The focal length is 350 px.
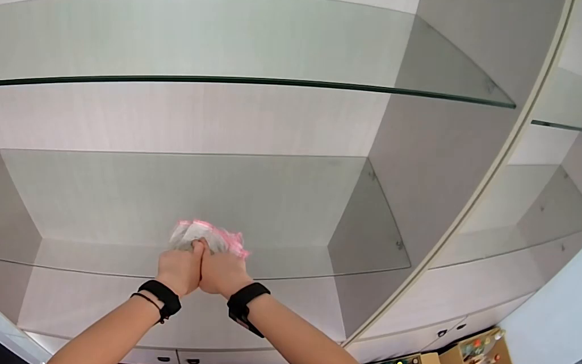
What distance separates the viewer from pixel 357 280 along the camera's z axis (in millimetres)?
974

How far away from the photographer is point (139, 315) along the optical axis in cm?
39.1

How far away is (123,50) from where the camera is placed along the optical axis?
1.831 feet

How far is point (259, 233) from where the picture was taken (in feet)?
3.685

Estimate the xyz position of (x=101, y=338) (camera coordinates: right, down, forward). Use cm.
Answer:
(-21.1, 19.1, 33.8)

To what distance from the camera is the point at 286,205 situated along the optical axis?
103.8 centimetres

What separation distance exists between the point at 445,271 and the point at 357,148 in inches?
30.69

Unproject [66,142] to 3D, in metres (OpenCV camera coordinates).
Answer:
(-0.529, -0.086, 0.701)

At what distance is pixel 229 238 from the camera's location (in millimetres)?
624

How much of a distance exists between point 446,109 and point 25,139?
0.930m

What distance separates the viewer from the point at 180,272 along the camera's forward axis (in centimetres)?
49.3

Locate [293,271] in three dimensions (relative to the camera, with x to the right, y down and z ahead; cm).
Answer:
(1.8, 34.9, 133.8)

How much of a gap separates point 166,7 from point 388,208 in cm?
63.1

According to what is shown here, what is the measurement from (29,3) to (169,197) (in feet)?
2.041

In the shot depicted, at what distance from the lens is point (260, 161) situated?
87.6cm

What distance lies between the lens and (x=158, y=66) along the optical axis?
1.962 feet
